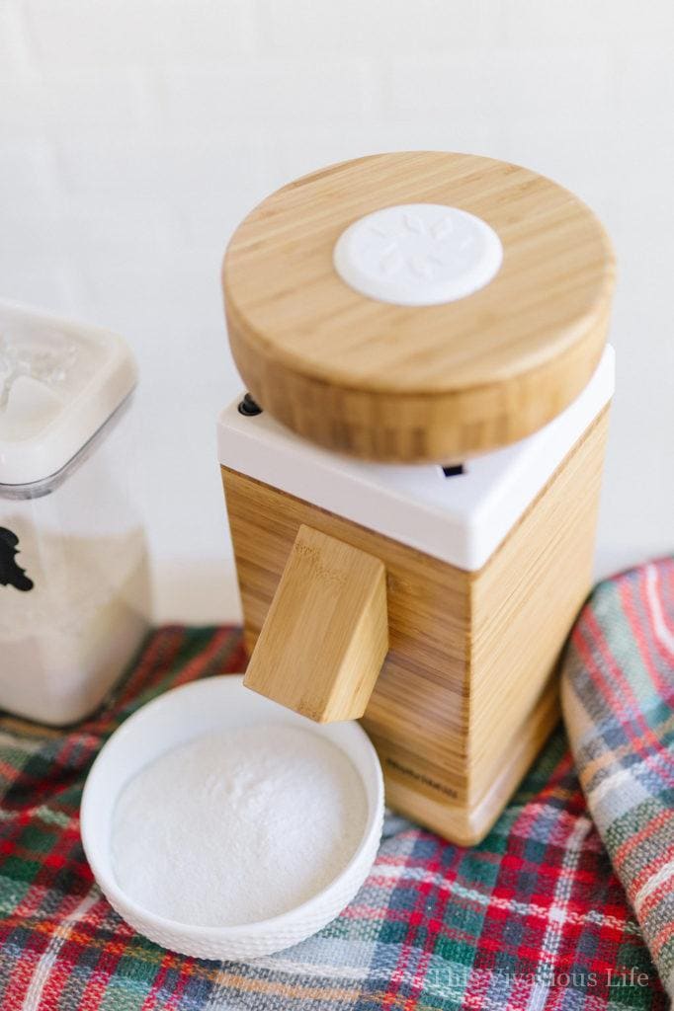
The scene depth at the white plastic housing is 90.4 centimetres.
The scene depth at the round wooden lid @ (417,346) is 86.1 centimetres.
The scene depth at the white bowl is 110.4 centimetres.
